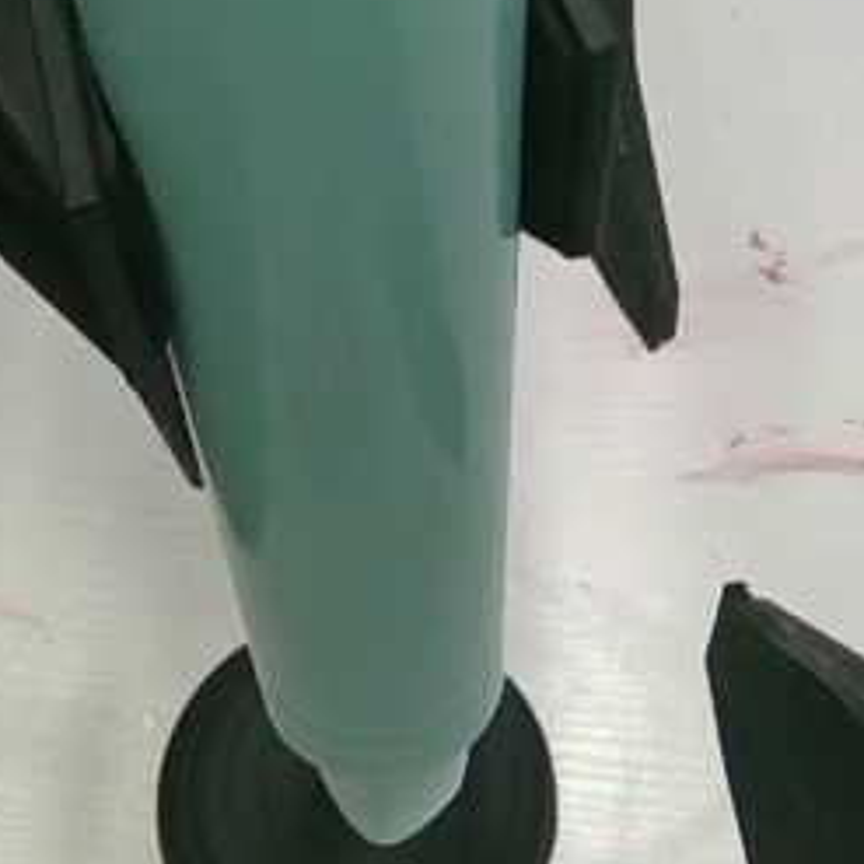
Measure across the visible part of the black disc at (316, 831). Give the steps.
Physical size ≈ 10.7 cm
Endpoints: (160, 811), (548, 862)
Apparent size = √((548 − 160)² + (862 − 811)²) = 391 px
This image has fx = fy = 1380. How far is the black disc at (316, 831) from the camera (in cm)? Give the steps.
Depth = focal length × physical size / apparent size = 1380 × 10.7 / 391 = 37.8 cm
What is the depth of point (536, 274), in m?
0.486
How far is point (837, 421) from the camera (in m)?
0.448
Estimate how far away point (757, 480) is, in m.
0.436
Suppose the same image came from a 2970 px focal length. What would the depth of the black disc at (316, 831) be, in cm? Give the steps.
Depth = focal length × physical size / apparent size = 2970 × 10.7 / 391 = 81.3 cm
